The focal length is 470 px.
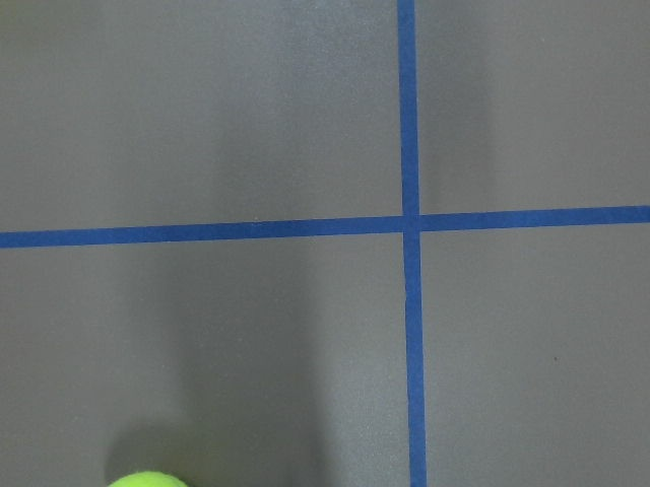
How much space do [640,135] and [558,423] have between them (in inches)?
7.03

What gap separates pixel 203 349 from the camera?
295 millimetres

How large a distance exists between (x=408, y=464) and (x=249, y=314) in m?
0.14

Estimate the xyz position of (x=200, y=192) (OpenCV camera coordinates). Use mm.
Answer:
(-77, -31, 289)

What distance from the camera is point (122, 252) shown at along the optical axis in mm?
294

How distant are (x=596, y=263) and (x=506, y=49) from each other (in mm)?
137

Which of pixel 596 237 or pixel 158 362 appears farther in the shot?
pixel 158 362

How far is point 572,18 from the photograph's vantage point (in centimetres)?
27.0

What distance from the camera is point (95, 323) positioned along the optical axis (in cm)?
29.8

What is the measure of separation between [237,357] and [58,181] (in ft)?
0.52

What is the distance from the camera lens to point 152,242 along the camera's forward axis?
0.29m

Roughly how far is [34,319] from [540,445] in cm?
32.8

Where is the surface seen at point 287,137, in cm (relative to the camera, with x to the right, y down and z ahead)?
(-2.3, -6.3, 28.4)

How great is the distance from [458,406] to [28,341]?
276 millimetres

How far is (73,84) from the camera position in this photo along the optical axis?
11.39 inches

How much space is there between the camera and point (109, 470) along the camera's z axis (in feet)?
1.00

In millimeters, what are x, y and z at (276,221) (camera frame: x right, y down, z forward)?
(-30, -12, 288)

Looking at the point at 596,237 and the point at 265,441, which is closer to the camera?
the point at 596,237

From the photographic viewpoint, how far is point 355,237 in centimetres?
28.6

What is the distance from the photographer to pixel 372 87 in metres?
0.28
